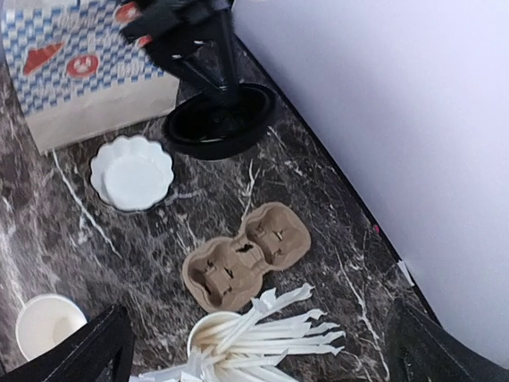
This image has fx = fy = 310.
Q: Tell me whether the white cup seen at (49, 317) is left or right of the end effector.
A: Left
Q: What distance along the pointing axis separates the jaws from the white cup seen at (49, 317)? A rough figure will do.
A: ~4 inches
